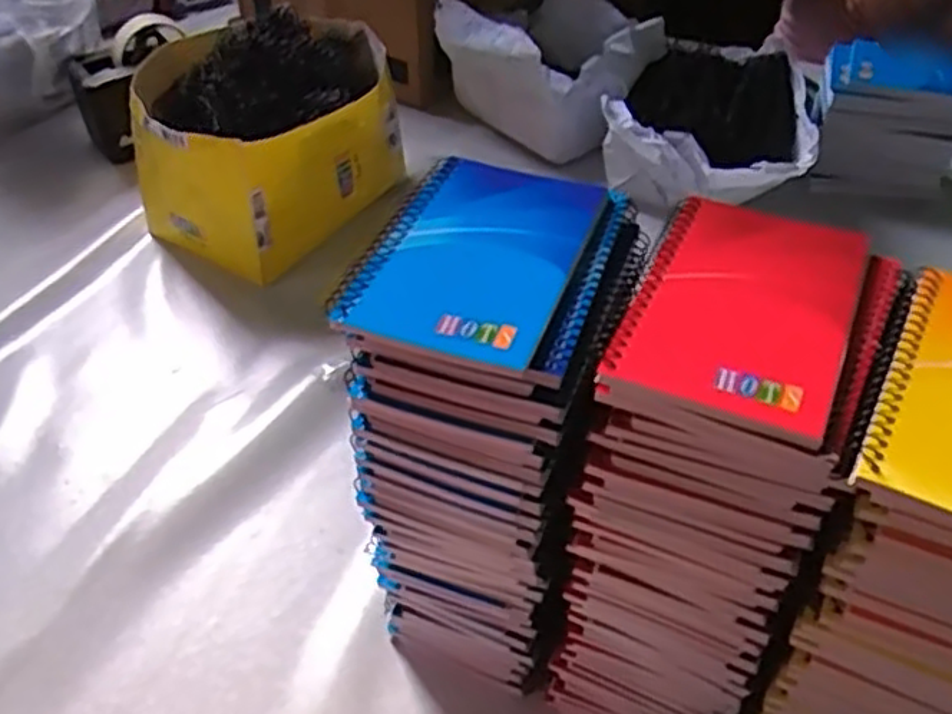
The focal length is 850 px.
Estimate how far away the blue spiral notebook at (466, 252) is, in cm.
36.8
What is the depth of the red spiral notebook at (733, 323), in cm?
34.3
